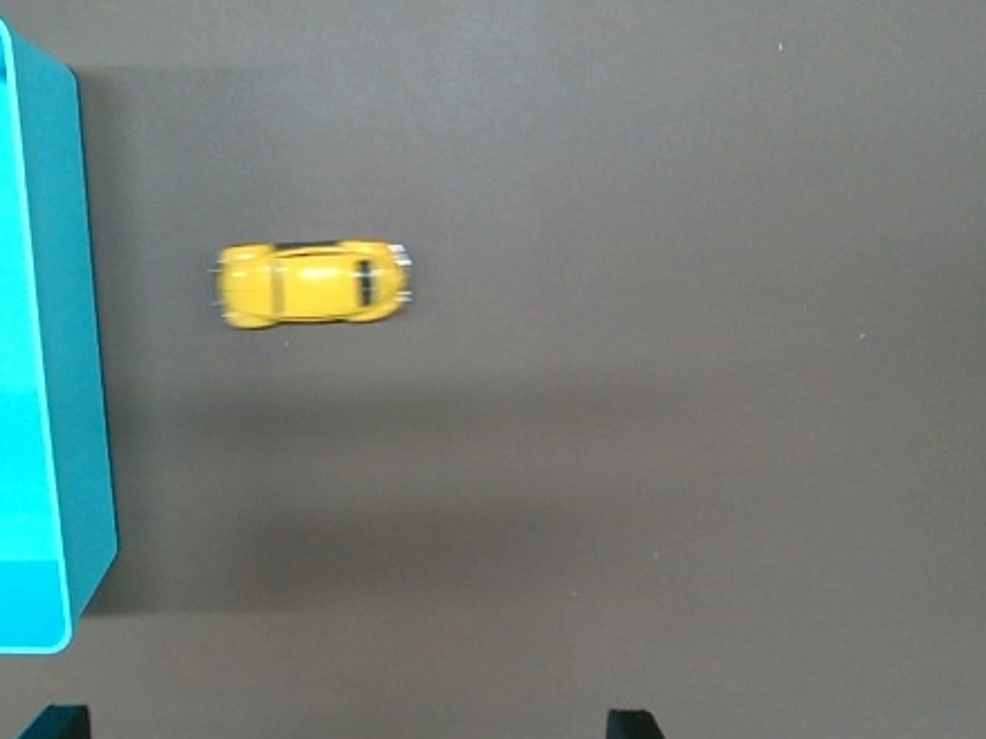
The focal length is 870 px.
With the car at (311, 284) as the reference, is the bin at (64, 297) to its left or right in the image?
Left
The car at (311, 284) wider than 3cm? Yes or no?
Yes
